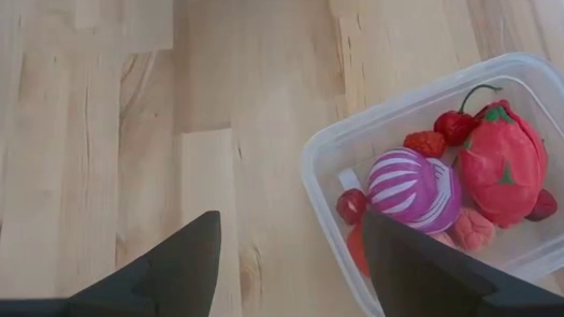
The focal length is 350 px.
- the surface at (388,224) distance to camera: 9.5 cm
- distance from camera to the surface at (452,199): 21.7 cm
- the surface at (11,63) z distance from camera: 29.6 cm
